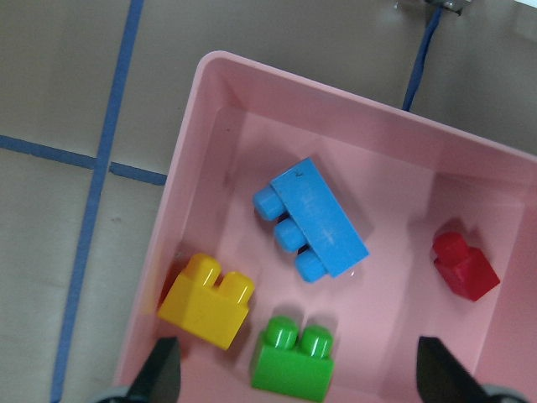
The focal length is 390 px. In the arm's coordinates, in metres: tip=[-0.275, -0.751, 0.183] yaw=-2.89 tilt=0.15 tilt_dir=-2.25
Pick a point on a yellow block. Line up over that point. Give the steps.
Yellow block: at (210, 311)
Spot straight below the gripper: (261, 263)
Gap right in the image ≈ -0.044 m
Gap up in the image ≈ -0.030 m
Image right, in the arm's axes = (cos(yaw), sin(yaw)) = (cos(-2.89), sin(-2.89)) = (-0.969, -0.249)
Image up, in the arm's axes = (-sin(yaw), cos(yaw)) = (0.249, -0.969)
Move = gap right · image right + gap up · image up = -0.044 · (-0.969, -0.249) + (-0.030) · (0.249, -0.969) = (0.035, 0.040) m
New position = tip + move = (-0.275, -0.751) + (0.035, 0.040) = (-0.240, -0.711) m
Distance to move = √(0.035² + 0.040²) = 0.053 m
Lined up already (within 0.02 m)? 0.053 ≥ 0.02, so no
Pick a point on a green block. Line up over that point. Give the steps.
Green block: at (289, 367)
Spot straight below the gripper: (261, 263)
Gap right in the image ≈ 0.019 m
Gap up in the image ≈ -0.079 m
Image right, in the arm's axes = (cos(yaw), sin(yaw)) = (cos(-2.89), sin(-2.89)) = (-0.969, -0.249)
Image up, in the arm's axes = (-sin(yaw), cos(yaw)) = (0.249, -0.969)
Move = gap right · image right + gap up · image up = 0.019 · (-0.969, -0.249) + (-0.079) · (0.249, -0.969) = (-0.038, 0.072) m
New position = tip + move = (-0.275, -0.751) + (-0.038, 0.072) = (-0.313, -0.679) m
Distance to move = √((-0.038)² + 0.072²) = 0.081 m
Lined up already (within 0.02 m)? 0.081 ≥ 0.02, so no
